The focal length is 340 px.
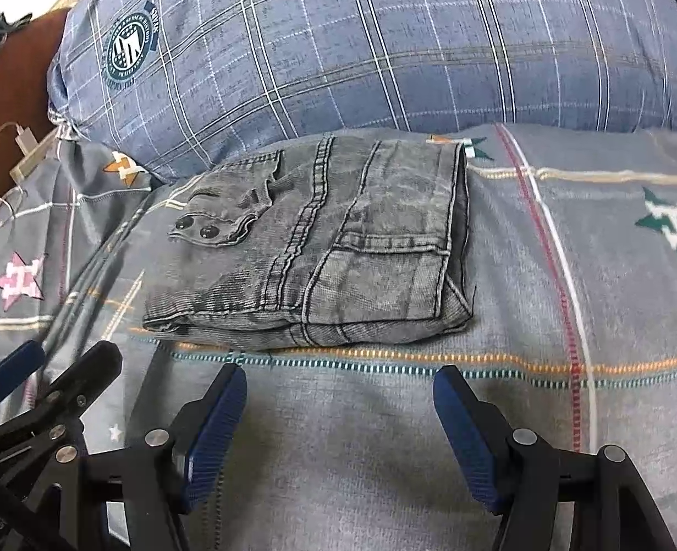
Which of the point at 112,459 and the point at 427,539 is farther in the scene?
the point at 427,539

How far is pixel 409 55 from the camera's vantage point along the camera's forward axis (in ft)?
1.202

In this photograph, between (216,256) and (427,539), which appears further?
(216,256)

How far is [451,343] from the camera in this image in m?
0.195

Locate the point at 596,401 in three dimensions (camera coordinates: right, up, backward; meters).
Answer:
(0.152, -0.073, -0.146)

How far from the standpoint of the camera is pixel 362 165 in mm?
241

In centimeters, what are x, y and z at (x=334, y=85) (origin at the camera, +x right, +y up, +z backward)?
(-0.5, 25.8, -41.0)

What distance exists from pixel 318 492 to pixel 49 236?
0.521 meters

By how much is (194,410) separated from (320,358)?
5.25 inches

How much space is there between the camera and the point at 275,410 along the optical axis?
0.650ft

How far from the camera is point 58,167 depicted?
44.1cm

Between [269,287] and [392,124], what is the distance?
349 millimetres

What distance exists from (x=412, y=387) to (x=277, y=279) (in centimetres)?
9.9

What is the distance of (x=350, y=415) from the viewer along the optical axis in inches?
7.30

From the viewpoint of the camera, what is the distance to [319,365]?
0.210 metres

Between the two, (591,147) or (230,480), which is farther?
(591,147)

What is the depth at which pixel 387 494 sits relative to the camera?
15.2cm

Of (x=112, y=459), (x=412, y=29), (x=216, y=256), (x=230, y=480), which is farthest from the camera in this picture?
(x=412, y=29)

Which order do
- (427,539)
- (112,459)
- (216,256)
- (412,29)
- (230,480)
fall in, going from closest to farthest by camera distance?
(112,459) → (427,539) → (230,480) → (216,256) → (412,29)

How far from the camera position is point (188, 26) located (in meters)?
0.385

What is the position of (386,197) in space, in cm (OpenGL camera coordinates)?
(3.1, 5.0, -21.2)

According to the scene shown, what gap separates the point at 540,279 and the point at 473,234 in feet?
0.214

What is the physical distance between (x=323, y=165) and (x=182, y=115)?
1.196ft
